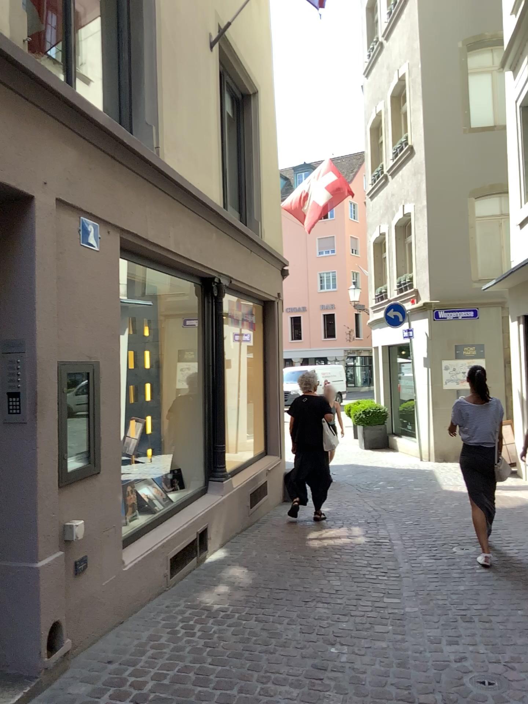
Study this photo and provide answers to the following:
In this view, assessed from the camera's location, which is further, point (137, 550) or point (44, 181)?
point (137, 550)

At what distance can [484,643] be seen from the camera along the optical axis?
3.26 meters

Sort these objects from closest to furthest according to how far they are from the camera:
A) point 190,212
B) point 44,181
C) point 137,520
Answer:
point 44,181 → point 137,520 → point 190,212

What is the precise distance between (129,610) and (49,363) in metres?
1.79

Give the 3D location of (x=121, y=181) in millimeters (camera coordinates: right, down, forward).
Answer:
(-905, -1058, 3674)

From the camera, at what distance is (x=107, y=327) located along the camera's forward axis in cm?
358

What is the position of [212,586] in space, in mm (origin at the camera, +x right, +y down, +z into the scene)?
(-386, 1707, 4234)

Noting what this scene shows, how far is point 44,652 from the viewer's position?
2.78 metres

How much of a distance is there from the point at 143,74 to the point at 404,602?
164 inches

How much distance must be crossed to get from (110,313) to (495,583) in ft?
10.9

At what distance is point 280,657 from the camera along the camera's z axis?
3.12 meters

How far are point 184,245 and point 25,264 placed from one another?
184 centimetres

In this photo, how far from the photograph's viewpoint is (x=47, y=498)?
9.43ft

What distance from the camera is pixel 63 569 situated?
2.96 m

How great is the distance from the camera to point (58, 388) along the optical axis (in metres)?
2.97

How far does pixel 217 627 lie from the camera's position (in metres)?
3.49

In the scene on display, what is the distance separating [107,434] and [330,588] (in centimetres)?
198

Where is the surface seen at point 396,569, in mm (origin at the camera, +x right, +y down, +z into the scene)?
(1039, 1740, 4641)

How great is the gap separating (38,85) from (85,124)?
0.40m

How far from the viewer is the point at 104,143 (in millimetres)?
3389

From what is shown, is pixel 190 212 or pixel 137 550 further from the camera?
pixel 190 212

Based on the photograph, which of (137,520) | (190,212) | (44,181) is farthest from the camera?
(190,212)
